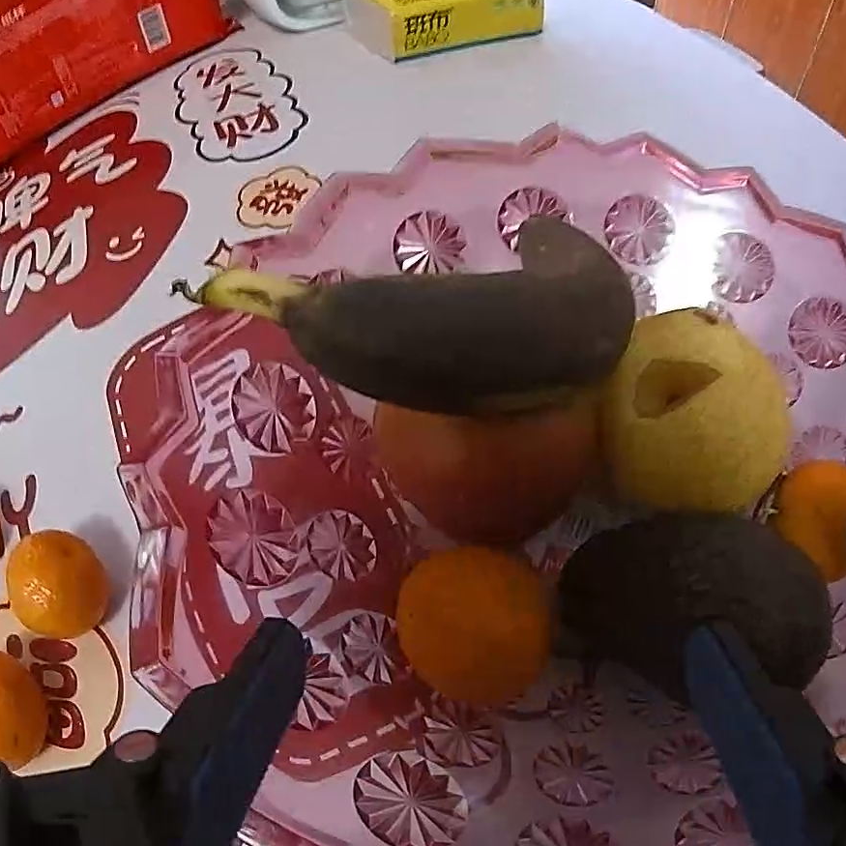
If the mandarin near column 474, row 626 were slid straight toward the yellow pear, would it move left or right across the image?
right
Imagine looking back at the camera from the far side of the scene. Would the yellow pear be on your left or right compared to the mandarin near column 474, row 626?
left
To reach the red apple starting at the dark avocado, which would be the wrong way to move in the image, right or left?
right
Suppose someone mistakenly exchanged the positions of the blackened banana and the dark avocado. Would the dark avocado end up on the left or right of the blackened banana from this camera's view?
left
